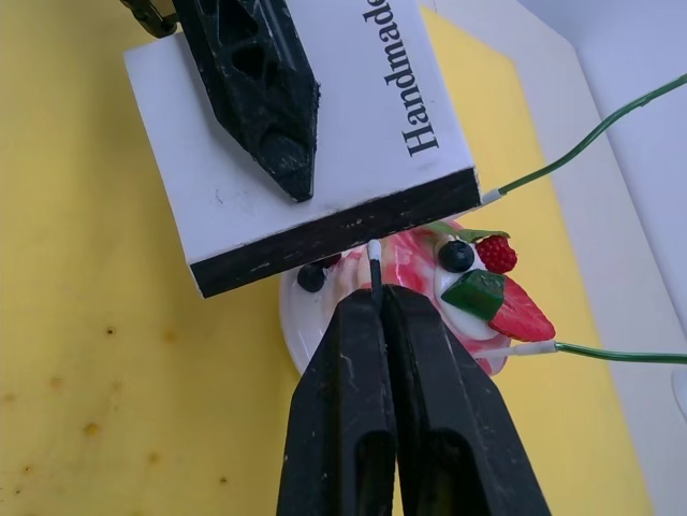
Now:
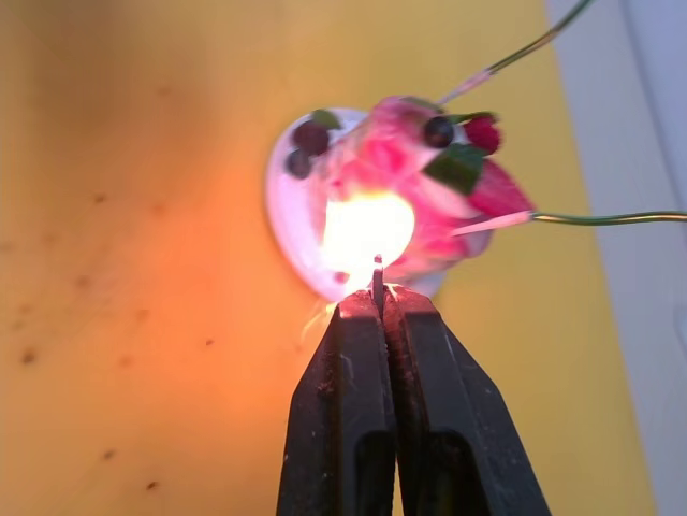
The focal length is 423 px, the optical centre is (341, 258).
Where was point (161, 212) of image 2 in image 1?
[172, 337]
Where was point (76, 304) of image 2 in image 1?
[85, 453]
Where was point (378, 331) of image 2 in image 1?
on the gripper
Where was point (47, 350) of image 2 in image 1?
[51, 514]
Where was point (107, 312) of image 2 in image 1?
[118, 457]
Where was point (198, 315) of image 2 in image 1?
[213, 447]
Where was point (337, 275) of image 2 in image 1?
hidden
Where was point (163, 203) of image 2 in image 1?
[174, 327]
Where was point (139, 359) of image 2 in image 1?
[152, 508]
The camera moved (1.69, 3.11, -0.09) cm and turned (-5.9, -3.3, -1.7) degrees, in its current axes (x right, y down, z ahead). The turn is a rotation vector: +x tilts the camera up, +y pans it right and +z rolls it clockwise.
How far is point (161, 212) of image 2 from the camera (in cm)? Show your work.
Same point in image 1: (172, 337)
Lens distortion: small
Without the rotation = (172, 337) rotated by (5.9, 3.3, 1.7) degrees = (200, 287)
Shift in y = 287 − 212 = 75 px
Pixels from centre = 287 − 258 = 29 px
Depth = (focal length × move down − pixels from centre × move ahead) / shift = (423 × 3.11 − 29 × (-0.09)) / 75 = (1315.53 − (-2.61)) / 75 = 1318.14 / 75 = 17.6 cm
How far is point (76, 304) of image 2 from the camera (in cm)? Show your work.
Same point in image 1: (85, 453)
Lens distortion: small
Without the rotation = (85, 453) rotated by (5.9, 3.3, 1.7) degrees = (122, 391)
Shift in y = 391 − 304 = 87 px
Pixels from centre = 391 − 258 = 133 px
Depth = (focal length × move down − pixels from centre × move ahead) / shift = (423 × 3.11 − 133 × (-0.09)) / 87 = (1315.53 − (-11.97)) / 87 = 1327.5 / 87 = 15.3 cm
